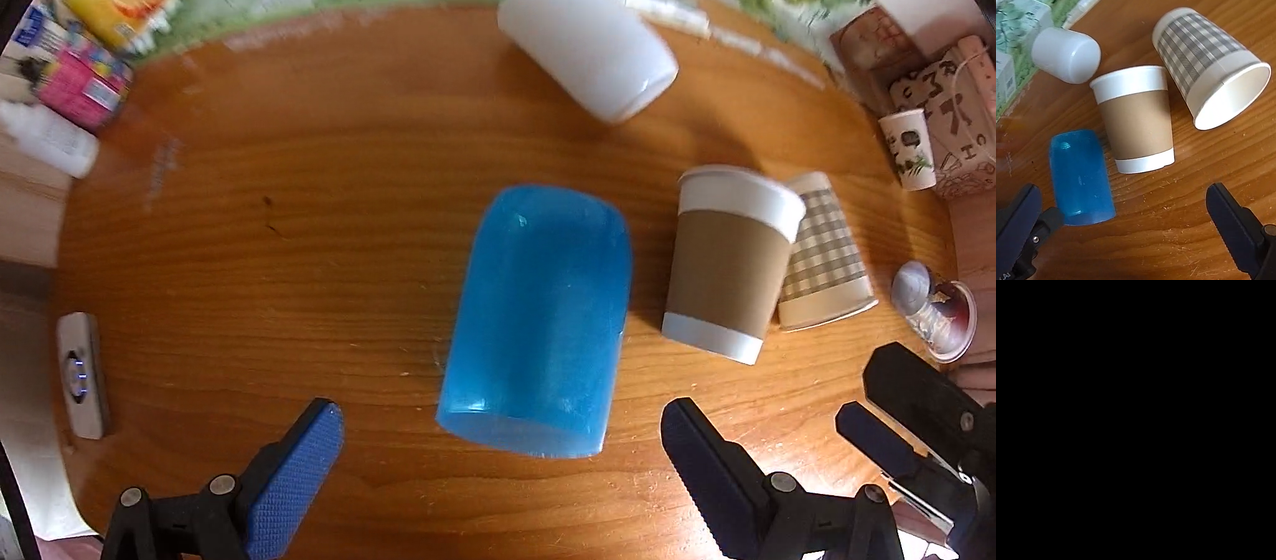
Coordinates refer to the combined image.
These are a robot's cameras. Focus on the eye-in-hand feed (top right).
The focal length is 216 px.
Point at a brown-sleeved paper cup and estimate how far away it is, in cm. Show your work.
Location: (1137, 119)
Endpoints: (1126, 68), (1140, 172)
Span in pixels = sqrt((1140 - 1126)^2 + (172 - 68)^2) = 105 px
Real span ≈ 8.2 cm
Depth = focal length * real span / span in pixels = 216 * 8.2 / 105 = 16.9 cm
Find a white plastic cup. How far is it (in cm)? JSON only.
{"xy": [1066, 54], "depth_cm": 23.1}
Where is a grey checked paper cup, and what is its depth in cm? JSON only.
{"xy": [1211, 73], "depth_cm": 12.2}
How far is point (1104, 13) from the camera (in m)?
0.269
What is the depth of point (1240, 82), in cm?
14.4
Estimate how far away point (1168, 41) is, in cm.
15.4
